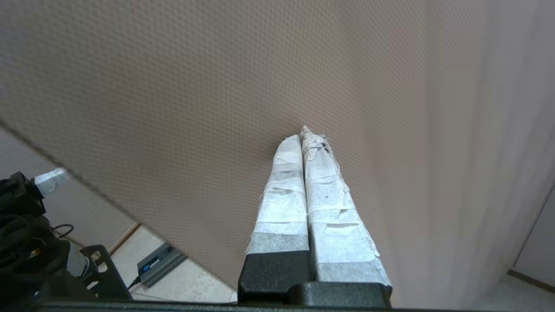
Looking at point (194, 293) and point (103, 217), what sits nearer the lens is point (194, 293).
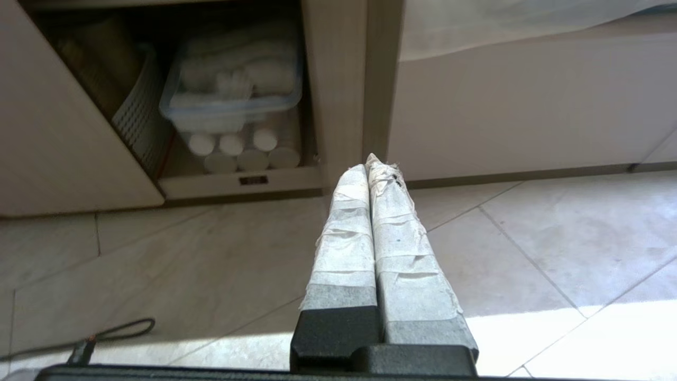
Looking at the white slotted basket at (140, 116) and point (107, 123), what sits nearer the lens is point (107, 123).
